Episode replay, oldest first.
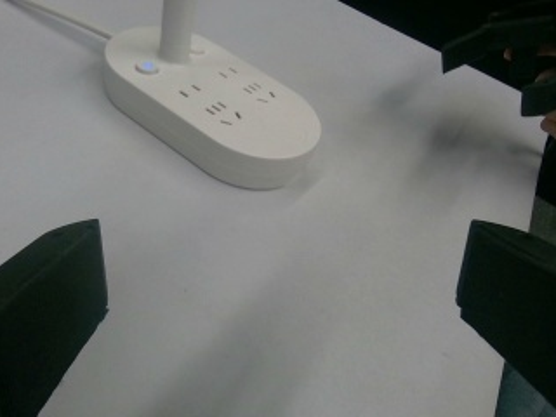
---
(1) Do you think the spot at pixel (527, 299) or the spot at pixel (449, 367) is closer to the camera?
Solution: The spot at pixel (527, 299) is closer.
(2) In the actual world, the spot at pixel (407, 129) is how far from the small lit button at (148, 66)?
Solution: Just about 248 millimeters.
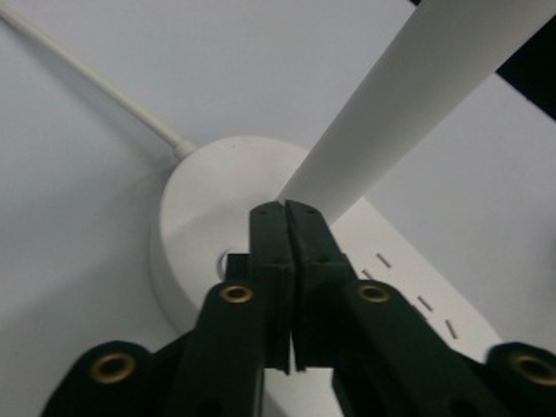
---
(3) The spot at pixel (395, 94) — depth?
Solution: It's about 92 millimeters away.
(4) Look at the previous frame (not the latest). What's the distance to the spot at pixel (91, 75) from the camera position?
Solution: 290 millimeters from the camera.
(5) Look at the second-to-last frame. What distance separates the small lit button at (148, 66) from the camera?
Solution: Maybe 261 millimeters.
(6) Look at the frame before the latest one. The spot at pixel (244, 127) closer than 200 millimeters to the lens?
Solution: no
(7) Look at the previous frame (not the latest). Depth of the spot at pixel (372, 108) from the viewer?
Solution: Approximately 386 millimeters.
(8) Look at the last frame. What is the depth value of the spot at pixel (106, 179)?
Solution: Maybe 166 millimeters.
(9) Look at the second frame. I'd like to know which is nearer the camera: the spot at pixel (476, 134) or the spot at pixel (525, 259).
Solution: It looks like the spot at pixel (525, 259) is nearer.
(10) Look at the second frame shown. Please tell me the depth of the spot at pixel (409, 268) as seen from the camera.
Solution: Somewhere near 171 millimeters.
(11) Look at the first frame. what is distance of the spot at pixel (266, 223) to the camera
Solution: Roughly 246 millimeters.
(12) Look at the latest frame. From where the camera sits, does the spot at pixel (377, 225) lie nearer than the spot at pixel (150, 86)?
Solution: yes
